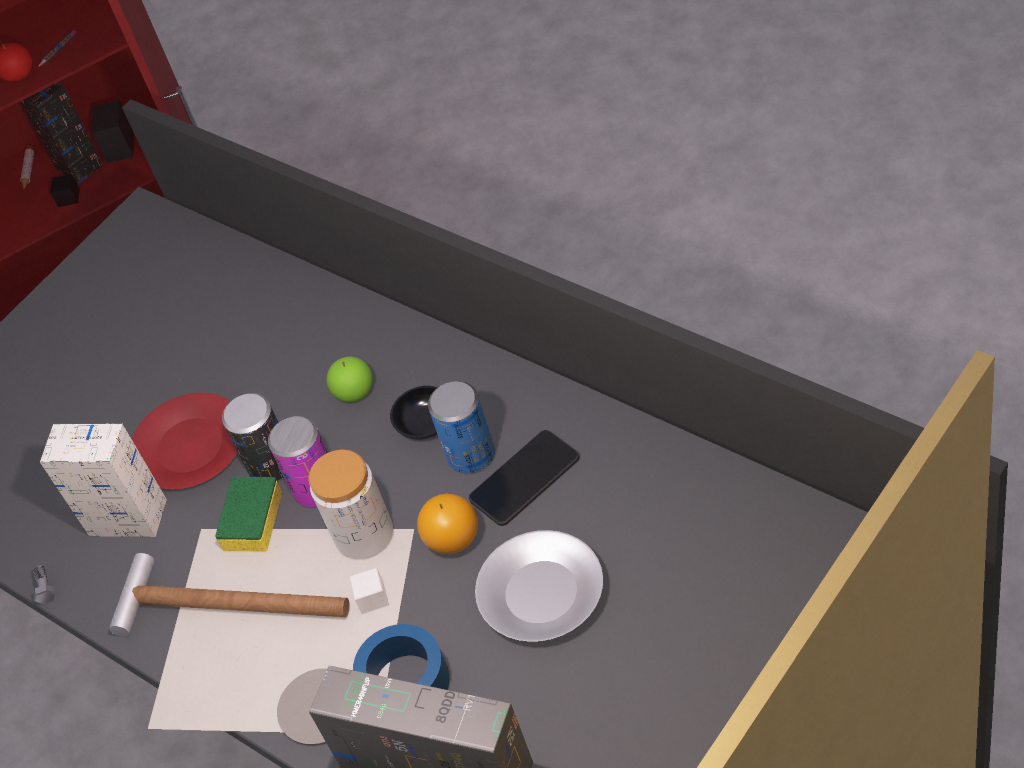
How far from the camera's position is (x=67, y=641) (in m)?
3.192

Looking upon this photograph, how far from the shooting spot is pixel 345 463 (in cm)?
219.6

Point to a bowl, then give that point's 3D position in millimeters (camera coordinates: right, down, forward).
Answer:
(414, 414), at (-133, 42, 2404)

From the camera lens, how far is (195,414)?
247.3cm

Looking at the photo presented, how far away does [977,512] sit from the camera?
6.577ft

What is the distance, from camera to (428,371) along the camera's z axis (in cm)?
245.3

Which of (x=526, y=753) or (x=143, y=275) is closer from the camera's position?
(x=526, y=753)

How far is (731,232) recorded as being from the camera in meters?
3.516

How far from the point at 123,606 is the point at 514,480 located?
52.8cm

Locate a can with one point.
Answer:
[461, 427]

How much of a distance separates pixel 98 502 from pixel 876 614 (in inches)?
41.06

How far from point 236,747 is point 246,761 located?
34mm

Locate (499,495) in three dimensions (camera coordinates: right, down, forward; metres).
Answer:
(-0.016, 0.145, 2.289)

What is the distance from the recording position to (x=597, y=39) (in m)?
3.950

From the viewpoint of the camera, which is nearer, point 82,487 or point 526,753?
point 526,753

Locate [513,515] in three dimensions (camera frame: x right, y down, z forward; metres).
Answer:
(0.002, 0.169, 2.267)

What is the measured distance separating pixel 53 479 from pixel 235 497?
0.235m

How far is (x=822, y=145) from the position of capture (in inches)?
142.48
